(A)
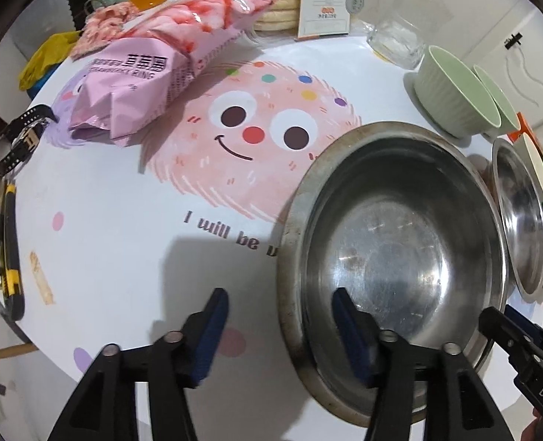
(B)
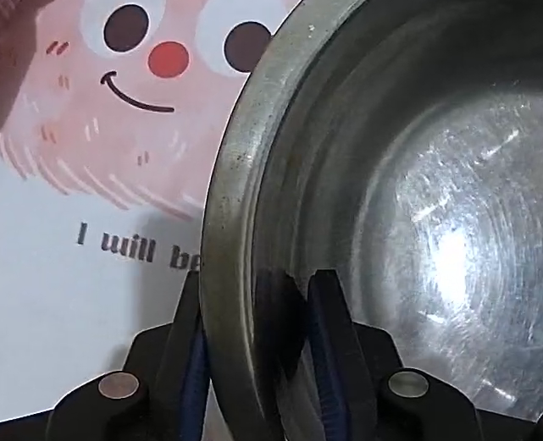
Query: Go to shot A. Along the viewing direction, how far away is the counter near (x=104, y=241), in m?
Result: 0.132 m
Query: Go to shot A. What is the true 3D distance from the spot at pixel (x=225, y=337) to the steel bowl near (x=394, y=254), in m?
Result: 0.130 m
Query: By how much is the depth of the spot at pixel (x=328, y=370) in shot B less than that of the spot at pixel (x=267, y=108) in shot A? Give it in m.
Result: 0.078 m
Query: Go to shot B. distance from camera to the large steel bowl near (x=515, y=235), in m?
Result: 0.158 m
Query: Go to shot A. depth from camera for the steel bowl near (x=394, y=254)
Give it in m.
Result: 0.147 m
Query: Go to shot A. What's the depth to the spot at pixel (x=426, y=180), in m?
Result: 0.135 m
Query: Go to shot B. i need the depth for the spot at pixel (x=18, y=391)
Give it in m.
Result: 0.182 m
